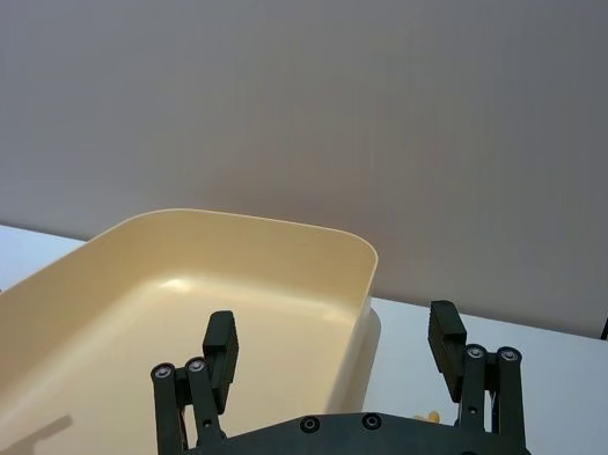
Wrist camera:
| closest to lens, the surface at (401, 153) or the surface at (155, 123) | The surface at (401, 153). |
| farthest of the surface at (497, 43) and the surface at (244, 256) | The surface at (244, 256). |
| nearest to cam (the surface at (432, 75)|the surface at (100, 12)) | The surface at (432, 75). |
